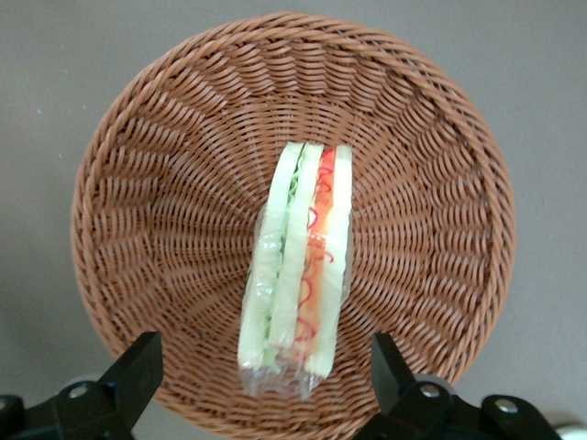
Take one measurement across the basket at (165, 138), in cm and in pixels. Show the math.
Physical size ≈ 29.1 cm
Edge pixels: (97, 331), (485, 122)
Size in the image = √((485 − 97)² + (331 − 122)²) = 441 px
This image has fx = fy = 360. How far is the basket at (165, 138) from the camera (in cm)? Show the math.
Distance = focal length × physical size / size in the image = 360 × 29.1 / 441 = 23.8 cm
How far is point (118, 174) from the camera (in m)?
0.243
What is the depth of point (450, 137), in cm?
22.6
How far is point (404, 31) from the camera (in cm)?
26.4
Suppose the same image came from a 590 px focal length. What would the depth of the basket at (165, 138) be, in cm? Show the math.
Distance = focal length × physical size / size in the image = 590 × 29.1 / 441 = 38.9 cm
